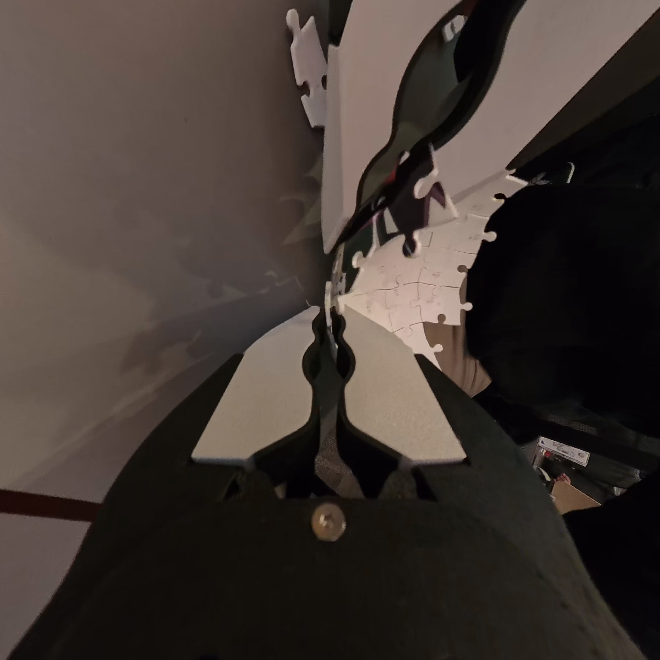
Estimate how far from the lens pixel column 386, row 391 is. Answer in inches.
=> 3.1
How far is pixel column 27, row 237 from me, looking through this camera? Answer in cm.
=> 7.9
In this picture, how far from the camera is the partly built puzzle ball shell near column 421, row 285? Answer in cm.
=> 18.0
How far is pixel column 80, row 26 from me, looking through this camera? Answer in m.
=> 0.076
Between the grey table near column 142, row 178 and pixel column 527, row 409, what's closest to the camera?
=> grey table near column 142, row 178
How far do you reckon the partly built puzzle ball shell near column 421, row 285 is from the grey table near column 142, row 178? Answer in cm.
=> 15.2
